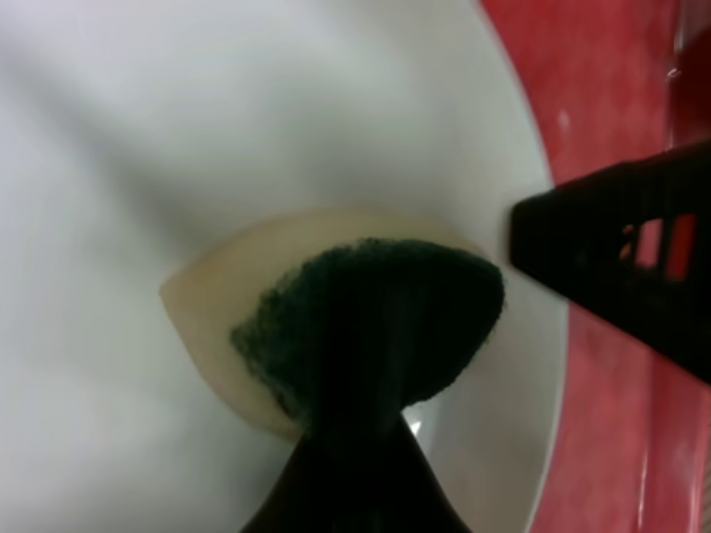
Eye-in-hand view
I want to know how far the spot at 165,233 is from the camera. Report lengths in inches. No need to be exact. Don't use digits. Three inches.
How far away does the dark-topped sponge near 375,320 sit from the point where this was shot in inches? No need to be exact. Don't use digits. Three inches.
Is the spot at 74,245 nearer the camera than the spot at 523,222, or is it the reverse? The spot at 74,245.
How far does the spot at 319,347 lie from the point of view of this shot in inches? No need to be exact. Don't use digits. Three inches.
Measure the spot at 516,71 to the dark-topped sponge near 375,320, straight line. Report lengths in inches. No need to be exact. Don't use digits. Three inches.
